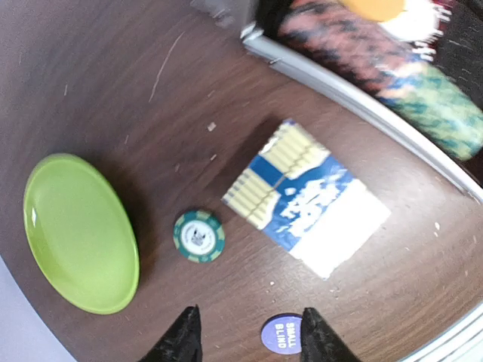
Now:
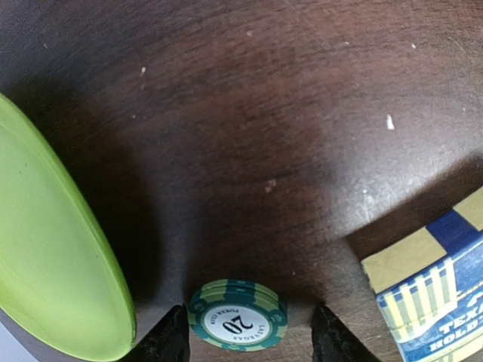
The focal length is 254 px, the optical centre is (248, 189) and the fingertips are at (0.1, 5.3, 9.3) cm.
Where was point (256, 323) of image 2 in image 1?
[205, 232]
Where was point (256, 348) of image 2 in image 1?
[216, 255]
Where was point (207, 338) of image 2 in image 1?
[188, 257]
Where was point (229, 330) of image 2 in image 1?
[196, 244]
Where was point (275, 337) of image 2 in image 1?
[219, 240]
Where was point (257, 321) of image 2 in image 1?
[205, 230]
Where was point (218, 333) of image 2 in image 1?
[192, 249]
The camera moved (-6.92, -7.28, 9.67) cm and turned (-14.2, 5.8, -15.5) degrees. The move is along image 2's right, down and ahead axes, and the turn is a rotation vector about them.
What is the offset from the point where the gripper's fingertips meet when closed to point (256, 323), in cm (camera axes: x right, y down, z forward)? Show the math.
In image 1: (205, 232)
Lens distortion: large, but it mostly cancels out here
Corrected for the turn = (205, 232) rotated by (14.2, -5.8, 15.5) degrees = (177, 153)
Shift in y = 153 - 323 = -170 px
Pixels from centre = 153 - 189 = -36 px
Depth = (focal length * move down - pixels from centre * move ahead) / shift = (254 * (-7.28) - (-36) * 9.67) / (-170) = (-1849.12 - (-348.12)) / (-170) = -1501 / (-170) = 8.8 cm
Right of the camera ~ 0.3 cm
Down from the camera ~ 5.1 cm
Offset = (right, down, depth) - fingertips = (0.3, 5.1, 8.8) - (0.1, 5.3, 9.3) = (0.2, -0.2, -0.5) cm
Between the fingers? yes
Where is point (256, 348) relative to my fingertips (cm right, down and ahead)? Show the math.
In image 1: (216, 255)
Lens distortion: too large to triangulate
Depth ~ 9.3 cm
Right of the camera ~ 0.3 cm
Down from the camera ~ 6.8 cm
Offset = (right, down, depth) - fingertips = (0.3, 6.8, 9.3) - (0.1, 5.3, 9.3) = (0.2, 1.5, 0.0) cm
Between the fingers? maybe
